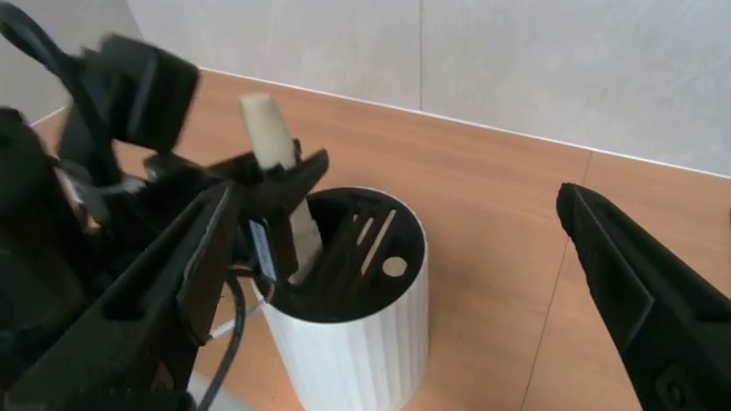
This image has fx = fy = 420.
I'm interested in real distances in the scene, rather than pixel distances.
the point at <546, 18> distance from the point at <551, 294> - 39 cm.
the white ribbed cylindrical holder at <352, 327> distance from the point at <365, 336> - 2 cm.
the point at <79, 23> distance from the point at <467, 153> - 88 cm.
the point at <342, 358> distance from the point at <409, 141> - 50 cm.
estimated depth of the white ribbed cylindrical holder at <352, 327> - 31 cm.
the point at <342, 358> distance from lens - 33 cm.
